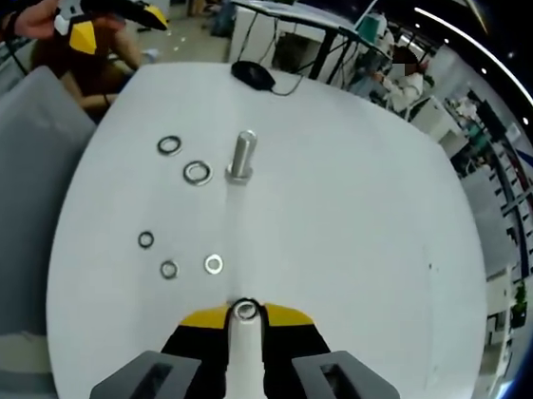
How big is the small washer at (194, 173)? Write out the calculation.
Real span ≈ 3.5 cm
Opposite edges: (183, 173), (212, 173)
Apparent span = 212 − 183 = 29 px
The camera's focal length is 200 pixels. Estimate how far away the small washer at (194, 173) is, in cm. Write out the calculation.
Distance = focal length × real span ÷ apparent span = 200 × 3.5 ÷ 29 = 24.1 cm
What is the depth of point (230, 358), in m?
0.160
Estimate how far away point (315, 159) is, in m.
0.280
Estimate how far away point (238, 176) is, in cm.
23.2
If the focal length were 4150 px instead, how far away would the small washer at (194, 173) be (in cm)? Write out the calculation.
Distance = focal length × real span ÷ apparent span = 4150 × 3.5 ÷ 29 = 500.9 cm
